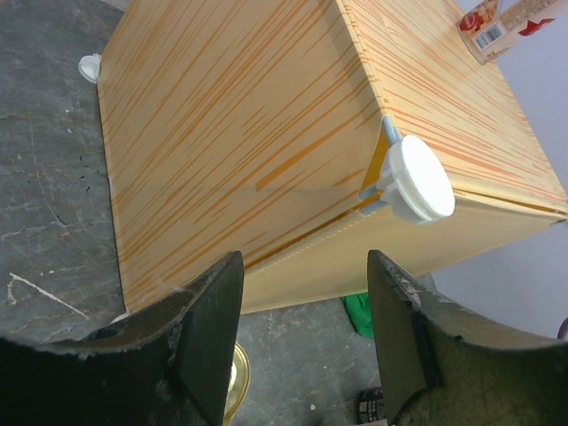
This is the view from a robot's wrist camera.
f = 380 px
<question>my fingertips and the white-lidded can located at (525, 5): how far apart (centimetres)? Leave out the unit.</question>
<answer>41.9</answer>
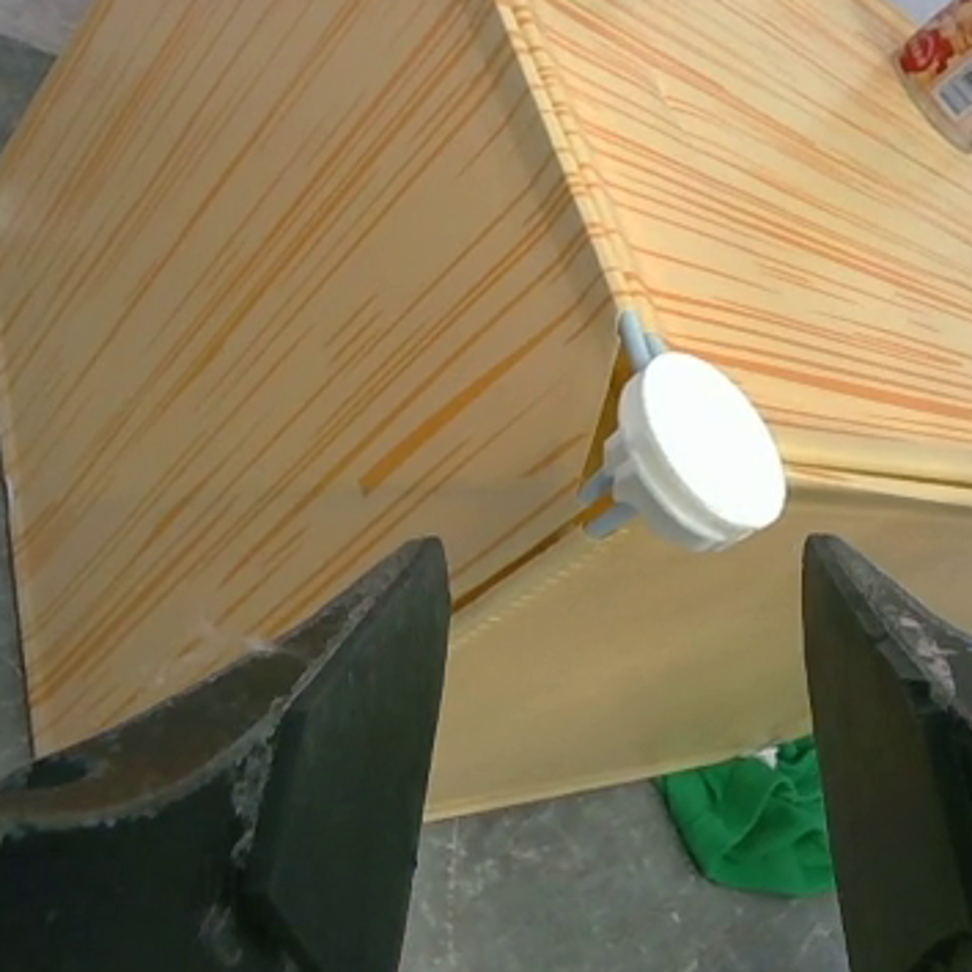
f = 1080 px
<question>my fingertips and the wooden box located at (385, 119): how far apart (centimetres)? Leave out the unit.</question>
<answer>16.0</answer>
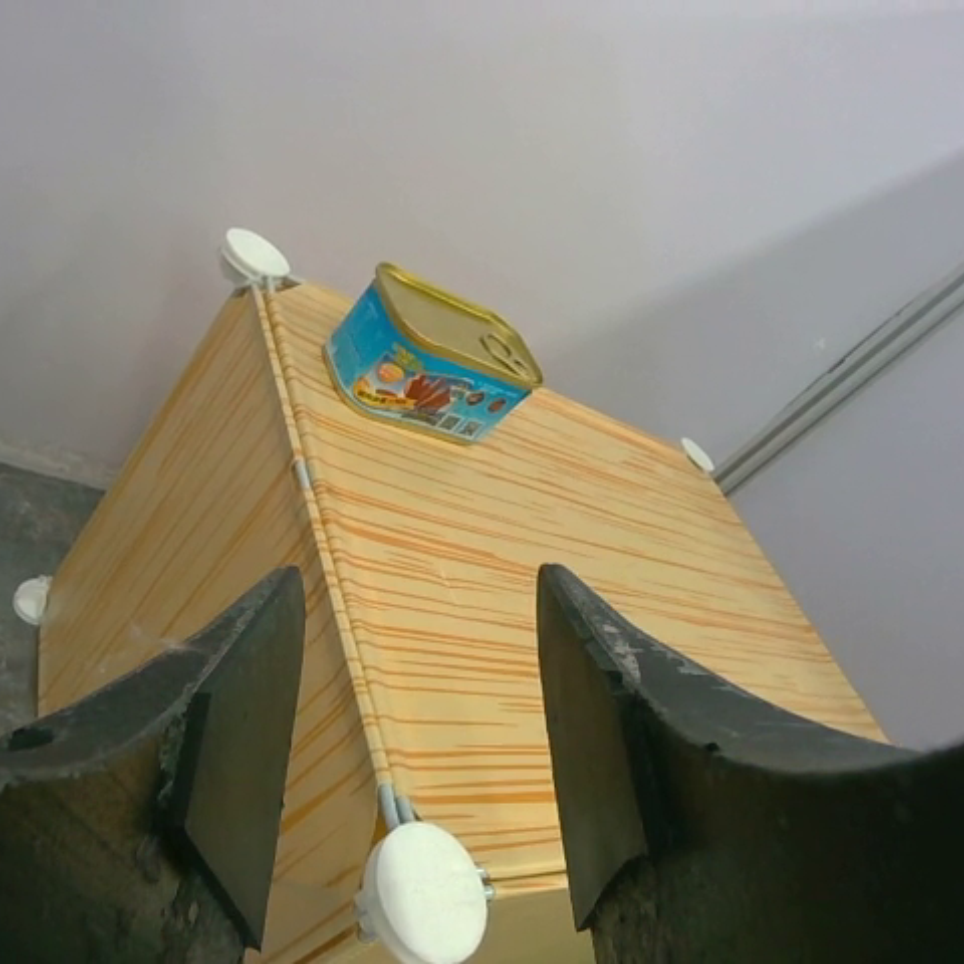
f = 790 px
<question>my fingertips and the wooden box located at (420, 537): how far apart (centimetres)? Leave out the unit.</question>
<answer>17.5</answer>
